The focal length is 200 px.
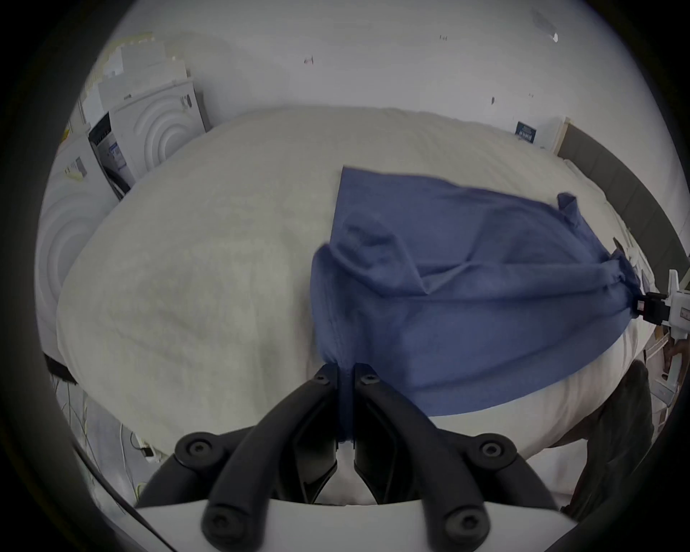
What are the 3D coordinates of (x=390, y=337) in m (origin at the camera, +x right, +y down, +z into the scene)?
(0.033, 0.045, 0.144)

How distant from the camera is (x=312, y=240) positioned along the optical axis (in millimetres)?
200

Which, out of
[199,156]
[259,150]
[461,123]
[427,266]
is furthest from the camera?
[461,123]

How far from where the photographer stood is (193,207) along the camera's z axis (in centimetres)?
24.5

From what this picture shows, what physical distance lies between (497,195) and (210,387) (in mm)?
432

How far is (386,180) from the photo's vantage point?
0.26m

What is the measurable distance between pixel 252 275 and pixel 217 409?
12.0cm

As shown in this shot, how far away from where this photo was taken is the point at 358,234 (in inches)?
7.80

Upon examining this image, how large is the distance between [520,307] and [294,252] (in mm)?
238

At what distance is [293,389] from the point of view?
0.410ft

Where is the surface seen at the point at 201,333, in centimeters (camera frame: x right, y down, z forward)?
(-12.3, 4.9, 14.3)

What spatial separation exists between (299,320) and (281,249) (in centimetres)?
7.8

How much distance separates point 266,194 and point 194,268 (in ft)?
0.44

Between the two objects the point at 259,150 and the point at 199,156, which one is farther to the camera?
the point at 199,156

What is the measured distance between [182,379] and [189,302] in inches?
2.92

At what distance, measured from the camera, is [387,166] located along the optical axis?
293 millimetres

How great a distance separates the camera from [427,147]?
1.177 feet

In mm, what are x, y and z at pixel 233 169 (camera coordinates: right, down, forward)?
(-207, -198, 306)

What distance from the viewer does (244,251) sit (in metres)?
0.19

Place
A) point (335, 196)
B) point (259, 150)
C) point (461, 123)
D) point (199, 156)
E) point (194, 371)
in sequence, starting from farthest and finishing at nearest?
point (461, 123) → point (199, 156) → point (259, 150) → point (335, 196) → point (194, 371)

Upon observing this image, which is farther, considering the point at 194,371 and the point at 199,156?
the point at 199,156

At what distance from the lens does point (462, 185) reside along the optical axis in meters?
0.27
